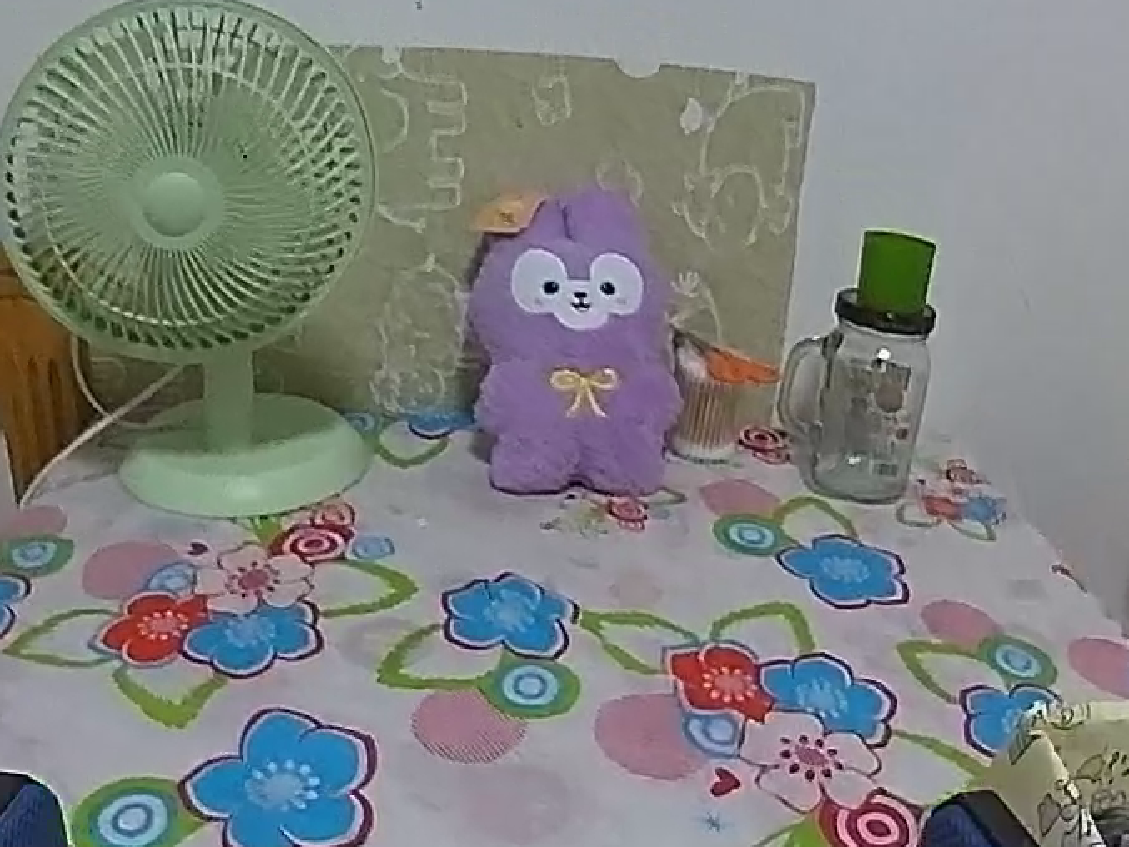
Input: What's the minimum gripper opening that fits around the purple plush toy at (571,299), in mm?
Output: about 125 millimetres
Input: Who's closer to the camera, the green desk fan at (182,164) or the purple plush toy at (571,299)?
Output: the green desk fan
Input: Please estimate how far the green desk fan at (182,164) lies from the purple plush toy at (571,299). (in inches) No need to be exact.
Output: about 11 inches
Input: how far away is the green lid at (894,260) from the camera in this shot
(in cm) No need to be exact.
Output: about 64 centimetres
